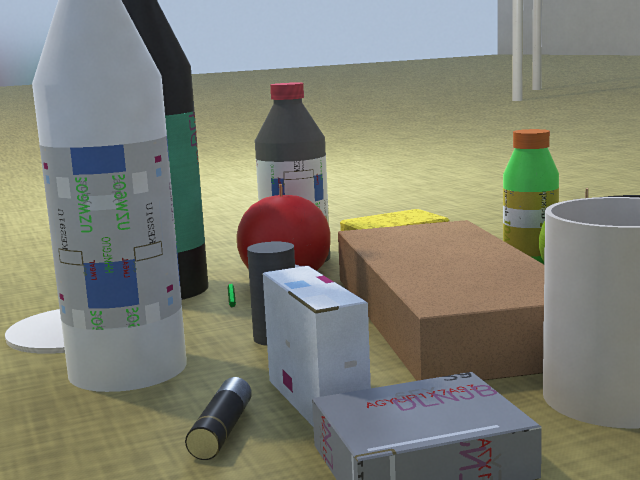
the bottle seen at column 528, row 190 camera range - 72 centimetres
the box seen at column 449, row 298 depth from viewpoint - 54 centimetres
distance camera to the battery seen at column 218, row 419 - 45 centimetres
point column 341, row 115 depth - 219 centimetres
